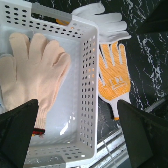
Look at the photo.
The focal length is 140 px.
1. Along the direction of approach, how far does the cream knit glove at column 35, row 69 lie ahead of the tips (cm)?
about 13.0 centimeters
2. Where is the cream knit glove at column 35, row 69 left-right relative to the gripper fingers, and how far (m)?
left by 0.091 meters
